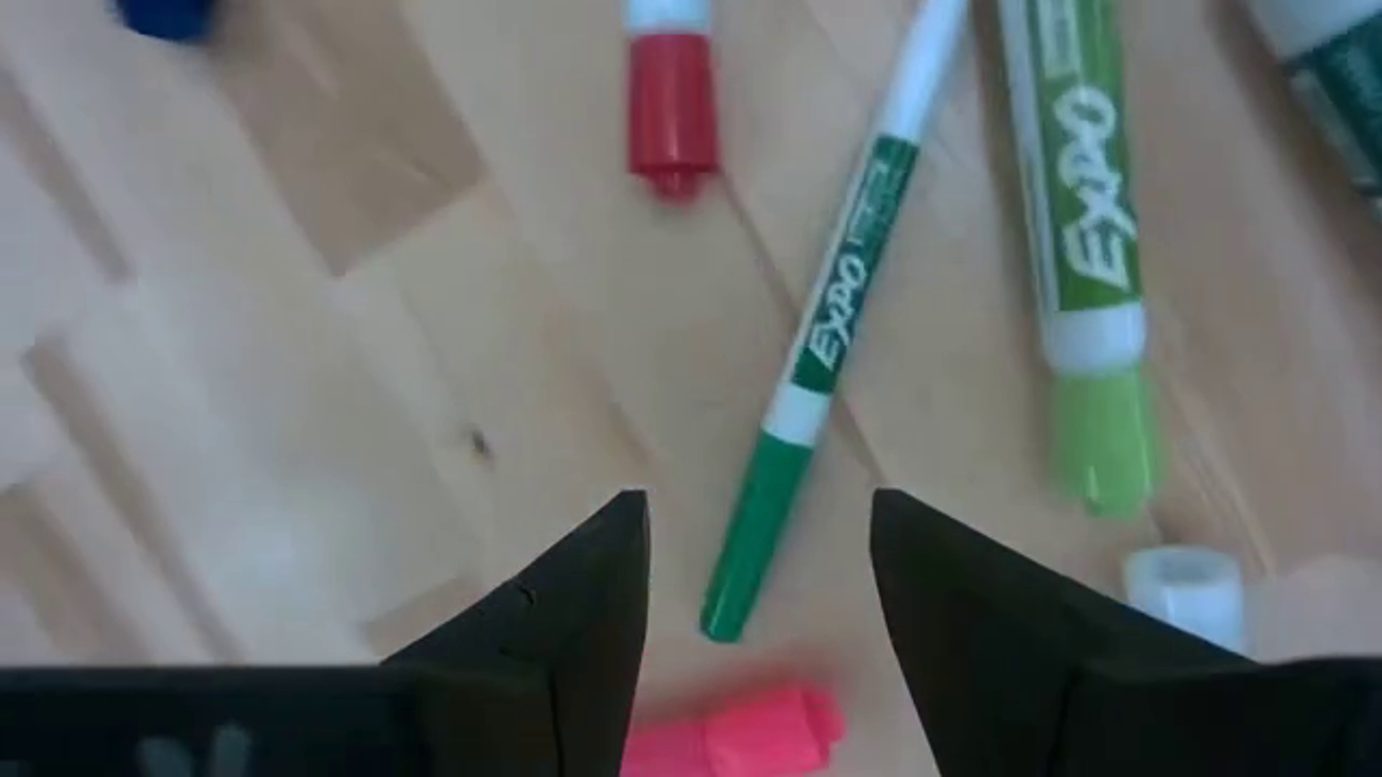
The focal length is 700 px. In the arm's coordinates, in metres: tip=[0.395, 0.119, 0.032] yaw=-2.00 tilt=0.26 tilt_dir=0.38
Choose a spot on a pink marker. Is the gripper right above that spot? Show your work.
Pink marker: at (735, 734)
Spot straight below the gripper: (776, 459)
Error right in the image ≈ -0.007 m
Error up in the image ≈ -0.060 m
Image right, in the arm's axes = (cos(yaw), sin(yaw)) = (cos(-2.00), sin(-2.00)) = (-0.416, -0.909)
Image up, in the arm's axes = (-sin(yaw), cos(yaw)) = (0.909, -0.416)
Move = error right × image right + error up × image up = -0.007 × (-0.416, -0.909) + (-0.060) × (0.909, -0.416) = (-0.052, 0.031) m
Target = tip + move = (0.395, 0.119) + (-0.052, 0.031) = (0.343, 0.150) m
Length of the move = √((-0.052)² + 0.031²) = 0.061 m
Lined up (within 0.02 m)? 0.061 ≥ 0.02, so no
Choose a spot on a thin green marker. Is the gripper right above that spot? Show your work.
Thin green marker: at (821, 346)
Spot straight below the gripper: (776, 459)
Error right in the image ≈ 0.008 m
Error up in the image ≈ 0.023 m
Image right, in the arm's axes = (cos(yaw), sin(yaw)) = (cos(-2.00), sin(-2.00)) = (-0.416, -0.909)
Image up, in the arm's axes = (-sin(yaw), cos(yaw)) = (0.909, -0.416)
Move = error right × image right + error up × image up = 0.008 × (-0.416, -0.909) + 0.023 × (0.909, -0.416) = (0.018, -0.017) m
Target = tip + move = (0.395, 0.119) + (0.018, -0.017) = (0.413, 0.102) m
Length of the move = √(0.018² + (-0.017)²) = 0.025 m
Lined up (within 0.02 m)? 0.025 ≥ 0.02, so no
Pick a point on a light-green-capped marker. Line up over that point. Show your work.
Light-green-capped marker: at (1080, 238)
Spot straight below the gripper: (776, 459)
Error right in the image ≈ 0.051 m
Error up in the image ≈ 0.043 m
Image right, in the arm's axes = (cos(yaw), sin(yaw)) = (cos(-2.00), sin(-2.00)) = (-0.416, -0.909)
Image up, in the arm's axes = (-sin(yaw), cos(yaw)) = (0.909, -0.416)
Move = error right × image right + error up × image up = 0.051 × (-0.416, -0.909) + 0.043 × (0.909, -0.416) = (0.018, -0.064) m
Target = tip + move = (0.395, 0.119) + (0.018, -0.064) = (0.413, 0.055) m
Length of the move = √(0.018² + (-0.064)²) = 0.066 m
Lined up before moving (within 0.02 m)? 0.066 ≥ 0.02, so no
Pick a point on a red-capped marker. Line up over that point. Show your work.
Red-capped marker: at (672, 76)
Spot straight below the gripper: (776, 459)
Error right in the image ≈ -0.019 m
Error up in the image ≈ 0.070 m
Image right, in the arm's axes = (cos(yaw), sin(yaw)) = (cos(-2.00), sin(-2.00)) = (-0.416, -0.909)
Image up, in the arm's axes = (-sin(yaw), cos(yaw)) = (0.909, -0.416)
Move = error right × image right + error up × image up = -0.019 × (-0.416, -0.909) + 0.070 × (0.909, -0.416) = (0.072, -0.012) m
Target = tip + move = (0.395, 0.119) + (0.072, -0.012) = (0.467, 0.107) m
Length of the move = √(0.072² + (-0.012)²) = 0.073 m
Lined up before moving (within 0.02 m)? 0.073 ≥ 0.02, so no
